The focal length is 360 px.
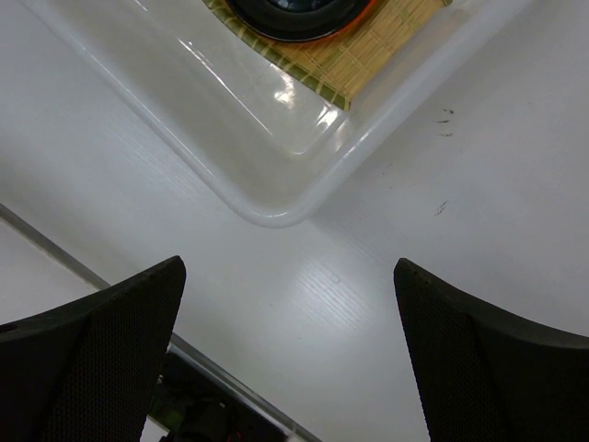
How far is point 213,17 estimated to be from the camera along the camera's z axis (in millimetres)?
351

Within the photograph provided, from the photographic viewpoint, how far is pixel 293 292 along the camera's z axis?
42.8cm

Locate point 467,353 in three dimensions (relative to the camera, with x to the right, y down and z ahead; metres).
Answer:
(0.037, 0.031, 0.082)

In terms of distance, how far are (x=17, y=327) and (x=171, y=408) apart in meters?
0.491

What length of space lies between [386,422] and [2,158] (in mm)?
575

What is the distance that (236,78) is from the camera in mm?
365

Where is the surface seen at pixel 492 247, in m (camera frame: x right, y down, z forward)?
(0.204, 0.031, 0.385)

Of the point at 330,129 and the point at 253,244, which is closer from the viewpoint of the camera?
the point at 330,129

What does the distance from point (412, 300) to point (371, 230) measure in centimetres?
27.6

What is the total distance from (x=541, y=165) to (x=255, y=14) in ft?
1.012

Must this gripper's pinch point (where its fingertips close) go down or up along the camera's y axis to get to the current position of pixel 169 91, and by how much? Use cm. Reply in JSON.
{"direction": "up", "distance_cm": 12.5}

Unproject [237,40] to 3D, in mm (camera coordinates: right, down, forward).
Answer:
(-64, -175, 355)

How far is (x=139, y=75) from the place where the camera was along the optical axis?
0.271 meters

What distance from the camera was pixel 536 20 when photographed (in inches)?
12.72

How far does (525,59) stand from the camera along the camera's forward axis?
0.333m

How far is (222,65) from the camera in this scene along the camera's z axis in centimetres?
36.3

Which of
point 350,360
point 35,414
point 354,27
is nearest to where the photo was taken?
point 35,414

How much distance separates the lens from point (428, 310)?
4.19 inches

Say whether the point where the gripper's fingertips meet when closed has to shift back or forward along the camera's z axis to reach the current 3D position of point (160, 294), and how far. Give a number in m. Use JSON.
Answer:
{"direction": "back", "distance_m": 0.025}

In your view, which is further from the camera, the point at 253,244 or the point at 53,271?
the point at 53,271

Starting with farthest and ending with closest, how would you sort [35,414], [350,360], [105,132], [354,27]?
1. [350,360]
2. [105,132]
3. [354,27]
4. [35,414]

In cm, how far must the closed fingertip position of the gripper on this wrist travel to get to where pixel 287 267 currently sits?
27.4

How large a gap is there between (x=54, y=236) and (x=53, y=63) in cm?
20.4

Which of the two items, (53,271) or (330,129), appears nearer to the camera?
(330,129)

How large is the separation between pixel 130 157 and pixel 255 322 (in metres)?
0.243

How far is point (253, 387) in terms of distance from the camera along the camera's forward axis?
18.68 inches

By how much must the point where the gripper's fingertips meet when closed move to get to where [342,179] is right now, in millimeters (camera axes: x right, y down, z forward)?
(34, -47, 107)
